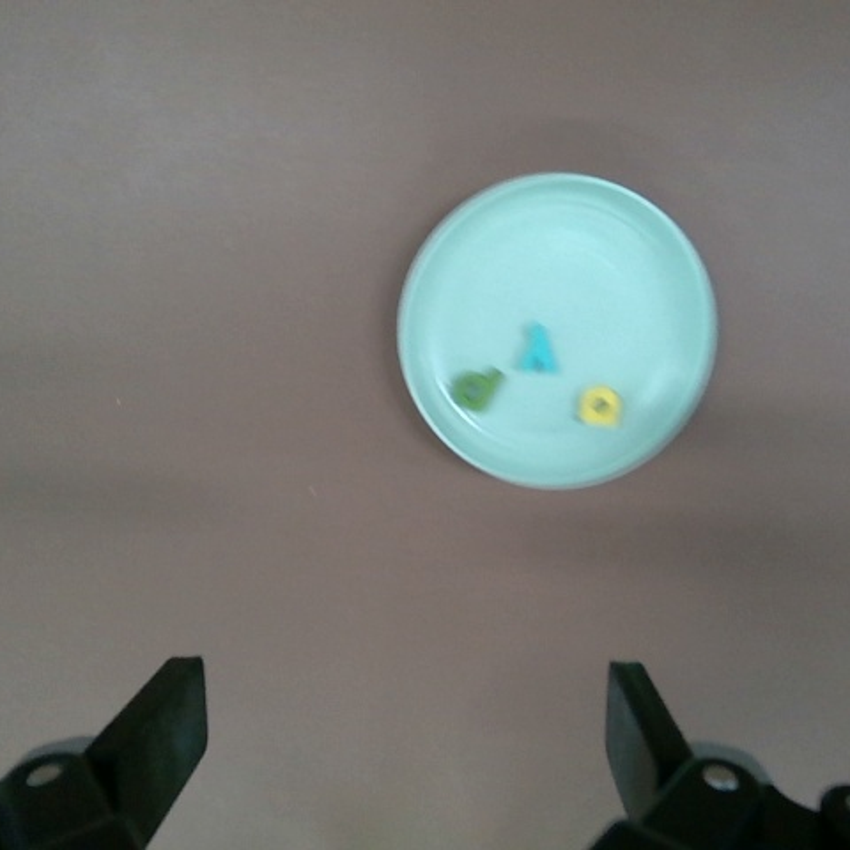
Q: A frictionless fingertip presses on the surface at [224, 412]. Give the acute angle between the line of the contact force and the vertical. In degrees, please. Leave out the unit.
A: 0
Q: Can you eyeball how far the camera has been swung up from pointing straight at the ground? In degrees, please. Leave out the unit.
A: 15
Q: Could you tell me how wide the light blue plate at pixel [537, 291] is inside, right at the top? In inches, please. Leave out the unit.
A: 7
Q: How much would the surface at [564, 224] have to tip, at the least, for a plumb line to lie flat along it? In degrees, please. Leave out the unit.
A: 78
